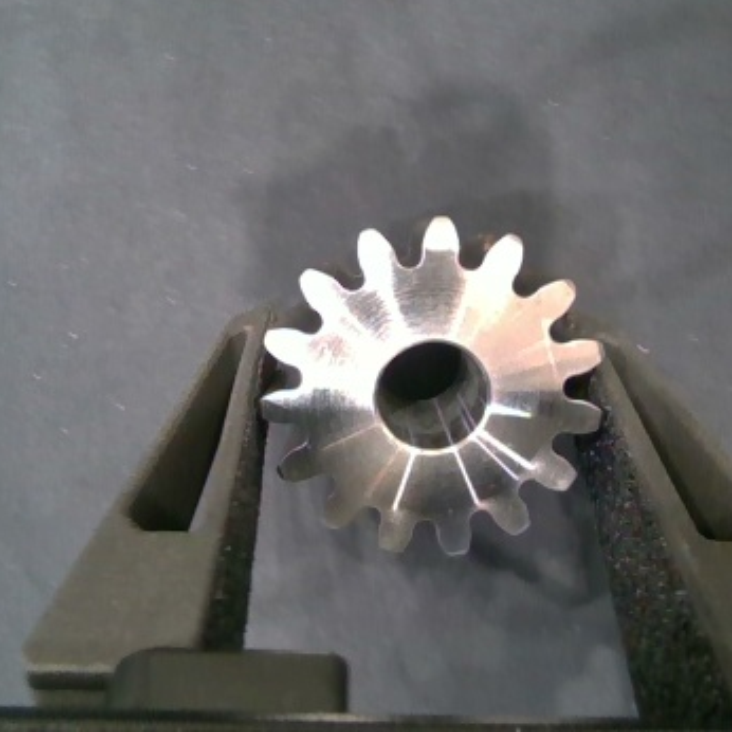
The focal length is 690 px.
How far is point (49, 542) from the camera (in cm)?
15.5
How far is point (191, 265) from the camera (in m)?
0.140
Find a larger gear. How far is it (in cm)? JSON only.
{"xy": [428, 405], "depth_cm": 12.2}
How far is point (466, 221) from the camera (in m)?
0.137
